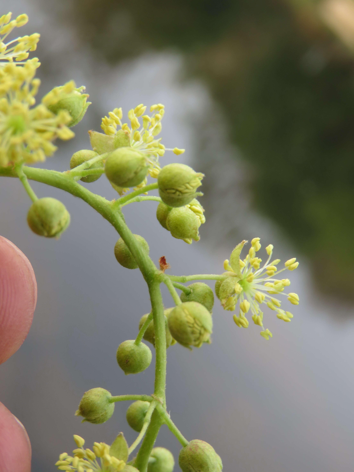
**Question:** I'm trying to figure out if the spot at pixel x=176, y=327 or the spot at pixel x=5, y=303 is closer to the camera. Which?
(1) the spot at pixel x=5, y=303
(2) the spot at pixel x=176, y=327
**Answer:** (2) the spot at pixel x=176, y=327

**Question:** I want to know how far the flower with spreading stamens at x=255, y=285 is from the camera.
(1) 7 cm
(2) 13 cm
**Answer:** (1) 7 cm

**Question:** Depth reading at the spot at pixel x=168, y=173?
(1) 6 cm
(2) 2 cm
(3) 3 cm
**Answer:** (1) 6 cm

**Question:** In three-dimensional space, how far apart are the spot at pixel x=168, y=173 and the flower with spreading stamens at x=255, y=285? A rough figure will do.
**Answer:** 2 cm

